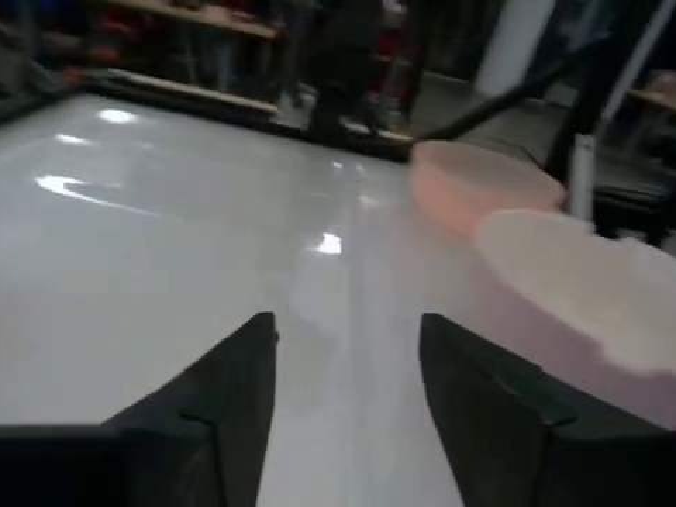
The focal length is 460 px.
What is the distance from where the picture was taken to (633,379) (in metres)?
0.223

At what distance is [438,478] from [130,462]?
25.8cm

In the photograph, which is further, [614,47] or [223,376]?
[614,47]

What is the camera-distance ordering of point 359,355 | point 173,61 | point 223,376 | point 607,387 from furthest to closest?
point 173,61 > point 359,355 > point 607,387 > point 223,376

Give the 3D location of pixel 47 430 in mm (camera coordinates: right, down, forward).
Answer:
(-23, 14, 34)

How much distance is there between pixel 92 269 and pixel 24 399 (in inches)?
4.72

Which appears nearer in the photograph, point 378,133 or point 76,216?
point 76,216

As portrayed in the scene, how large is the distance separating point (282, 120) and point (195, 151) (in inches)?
6.17

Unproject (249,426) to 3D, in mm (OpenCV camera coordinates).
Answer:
(-15, 29, 76)

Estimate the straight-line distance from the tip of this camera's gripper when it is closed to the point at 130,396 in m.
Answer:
0.193

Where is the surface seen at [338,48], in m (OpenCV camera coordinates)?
(0.000, -0.236, 0.527)

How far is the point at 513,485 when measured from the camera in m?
0.069

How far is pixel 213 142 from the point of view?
1.930ft

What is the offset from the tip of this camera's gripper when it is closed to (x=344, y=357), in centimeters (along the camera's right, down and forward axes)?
(-0.1, 5.2, 21.0)

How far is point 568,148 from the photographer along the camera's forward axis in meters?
0.636

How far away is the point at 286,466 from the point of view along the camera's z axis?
0.237 m

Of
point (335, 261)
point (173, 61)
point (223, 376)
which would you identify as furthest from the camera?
point (173, 61)

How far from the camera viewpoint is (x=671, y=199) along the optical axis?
698 millimetres

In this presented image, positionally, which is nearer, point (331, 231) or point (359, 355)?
point (359, 355)

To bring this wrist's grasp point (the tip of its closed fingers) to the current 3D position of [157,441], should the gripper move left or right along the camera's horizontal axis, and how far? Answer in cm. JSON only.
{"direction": "left", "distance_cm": 2.1}

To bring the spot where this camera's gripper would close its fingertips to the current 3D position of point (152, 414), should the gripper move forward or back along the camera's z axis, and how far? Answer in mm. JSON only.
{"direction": "back", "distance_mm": 51}

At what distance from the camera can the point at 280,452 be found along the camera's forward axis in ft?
0.799

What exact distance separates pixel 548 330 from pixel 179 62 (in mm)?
2814

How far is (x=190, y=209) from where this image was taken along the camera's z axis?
43.2cm

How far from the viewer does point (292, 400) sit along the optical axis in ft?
0.903

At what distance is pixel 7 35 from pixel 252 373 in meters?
3.857

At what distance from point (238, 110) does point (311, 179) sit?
191 mm
